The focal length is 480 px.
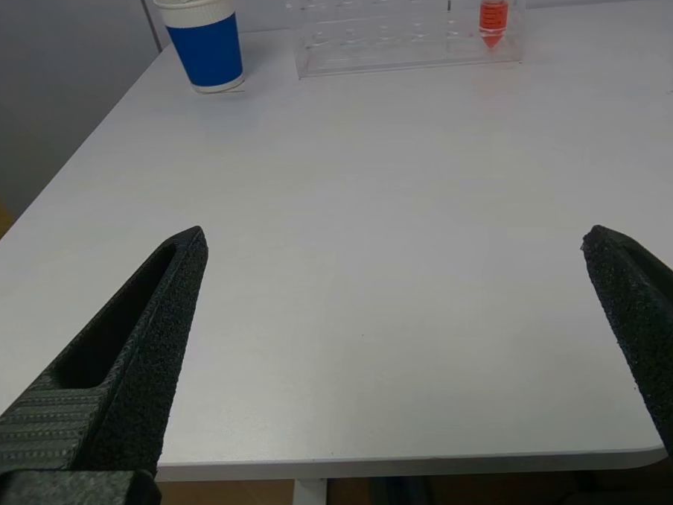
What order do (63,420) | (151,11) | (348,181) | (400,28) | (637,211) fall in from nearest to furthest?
(63,420), (637,211), (348,181), (400,28), (151,11)

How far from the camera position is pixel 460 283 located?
0.282m

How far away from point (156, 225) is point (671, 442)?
34.5cm

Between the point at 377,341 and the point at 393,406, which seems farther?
the point at 377,341

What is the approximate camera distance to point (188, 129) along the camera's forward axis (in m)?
0.475

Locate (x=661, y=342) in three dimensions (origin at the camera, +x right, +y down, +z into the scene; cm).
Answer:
(6.1, 1.7, 8.7)

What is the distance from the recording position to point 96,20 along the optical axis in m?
0.691

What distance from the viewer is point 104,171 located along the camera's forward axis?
1.419 ft

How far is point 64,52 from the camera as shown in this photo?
72.9cm

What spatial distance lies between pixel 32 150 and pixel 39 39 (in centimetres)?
22.2

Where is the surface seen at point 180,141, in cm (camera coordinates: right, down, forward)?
(-14.6, -10.4, 45.8)

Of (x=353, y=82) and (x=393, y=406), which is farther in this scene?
(x=353, y=82)

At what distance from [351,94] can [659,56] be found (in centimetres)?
32.6

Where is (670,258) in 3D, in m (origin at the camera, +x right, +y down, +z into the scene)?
(0.200, 0.003, 0.276)

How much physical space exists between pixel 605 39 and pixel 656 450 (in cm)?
50.0

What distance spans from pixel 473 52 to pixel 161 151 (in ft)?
1.131

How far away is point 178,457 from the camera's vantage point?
8.87 inches

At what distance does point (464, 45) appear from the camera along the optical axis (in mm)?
522

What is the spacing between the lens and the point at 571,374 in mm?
229

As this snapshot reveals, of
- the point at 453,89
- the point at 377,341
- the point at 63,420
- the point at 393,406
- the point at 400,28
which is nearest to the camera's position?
the point at 63,420

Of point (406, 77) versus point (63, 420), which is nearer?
point (63, 420)

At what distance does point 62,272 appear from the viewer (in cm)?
33.6

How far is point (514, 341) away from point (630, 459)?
0.237 ft
